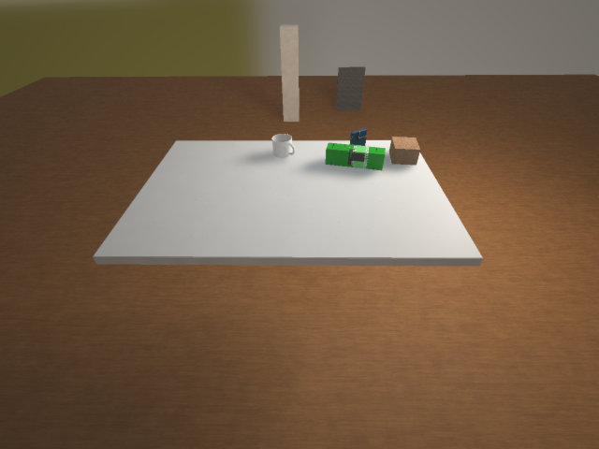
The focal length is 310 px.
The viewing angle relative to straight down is 50 degrees.
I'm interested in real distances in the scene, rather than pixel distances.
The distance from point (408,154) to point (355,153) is 0.192 m.
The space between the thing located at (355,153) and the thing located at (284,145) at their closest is 0.115 m.
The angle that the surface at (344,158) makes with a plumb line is 0 degrees.
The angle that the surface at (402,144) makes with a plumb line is 89 degrees.
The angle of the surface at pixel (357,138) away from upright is 0 degrees.
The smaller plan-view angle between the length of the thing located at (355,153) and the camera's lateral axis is 13 degrees.
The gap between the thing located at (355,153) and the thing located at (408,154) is 0.032 m.
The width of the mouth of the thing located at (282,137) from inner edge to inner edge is 0.072 m.
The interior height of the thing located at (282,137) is 0.058 m.
